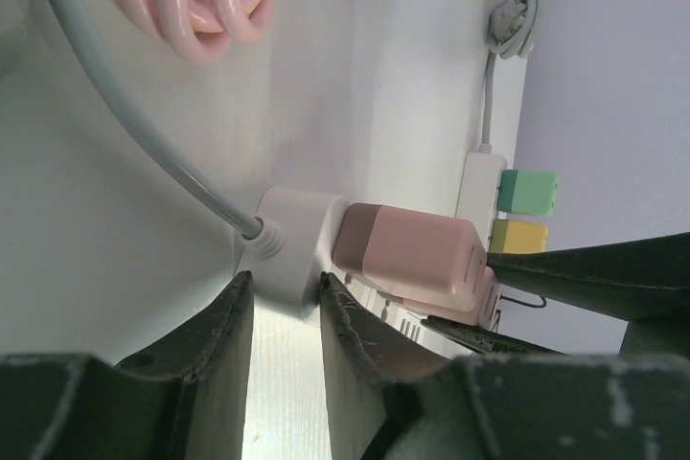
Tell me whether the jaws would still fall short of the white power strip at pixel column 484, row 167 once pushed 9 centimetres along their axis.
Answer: Yep.
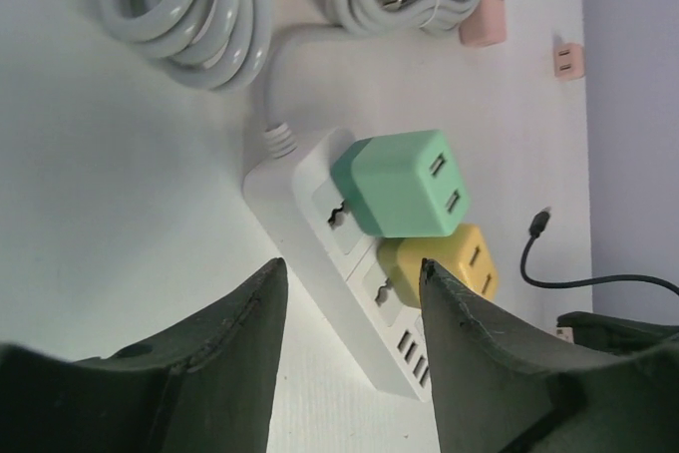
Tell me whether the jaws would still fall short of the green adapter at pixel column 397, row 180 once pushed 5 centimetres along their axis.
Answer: Nope.
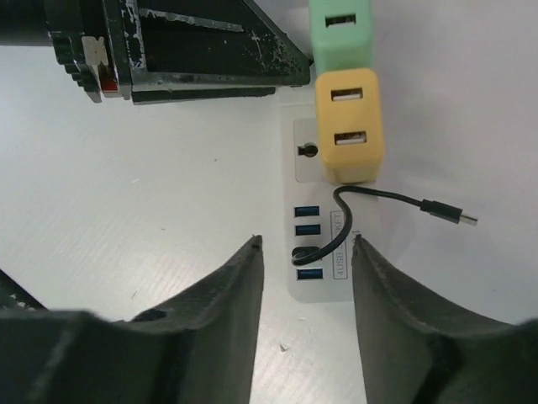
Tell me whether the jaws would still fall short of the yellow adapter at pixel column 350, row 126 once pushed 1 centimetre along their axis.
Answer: Yep.
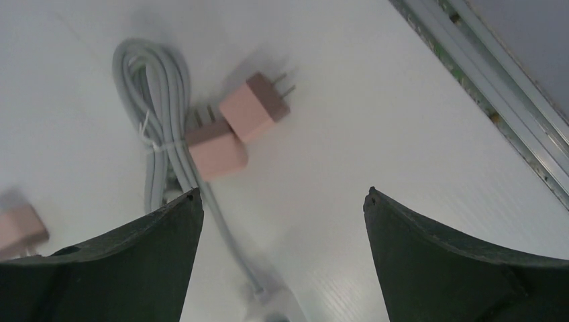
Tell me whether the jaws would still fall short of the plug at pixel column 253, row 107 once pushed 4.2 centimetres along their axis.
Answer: Yep.
